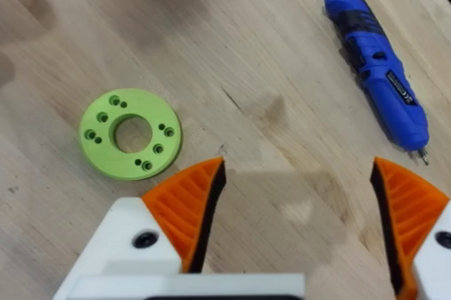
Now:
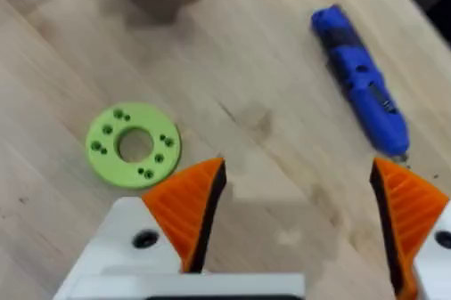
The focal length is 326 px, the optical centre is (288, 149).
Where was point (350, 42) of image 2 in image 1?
[367, 26]
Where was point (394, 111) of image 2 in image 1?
[414, 103]
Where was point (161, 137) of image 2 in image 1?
[161, 126]
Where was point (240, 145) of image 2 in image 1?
[245, 136]
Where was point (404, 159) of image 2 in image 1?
[421, 154]
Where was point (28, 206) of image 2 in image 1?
[19, 197]
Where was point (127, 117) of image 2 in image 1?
[124, 105]
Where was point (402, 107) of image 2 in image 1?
[421, 97]
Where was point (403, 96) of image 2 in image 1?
[422, 85]
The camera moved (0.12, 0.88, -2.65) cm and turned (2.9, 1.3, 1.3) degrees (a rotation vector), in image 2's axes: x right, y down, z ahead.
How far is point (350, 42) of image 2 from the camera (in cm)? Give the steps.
Same point in image 1: (367, 26)
Lens distortion: small
Without the rotation = (367, 26) rotated by (-2.9, -1.3, -1.3) degrees = (355, 43)
Disparity in x = 355 - 350 = 5 px, too small to triangulate
Estimated depth ~ 37.8 cm
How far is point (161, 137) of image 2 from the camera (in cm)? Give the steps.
Same point in image 1: (161, 126)
Lens distortion: small
Without the rotation = (161, 126) rotated by (-2.9, -1.3, -1.3) degrees = (152, 145)
Disparity in x = 152 - 161 = -9 px, too small to triangulate
Estimated depth ~ 34.2 cm
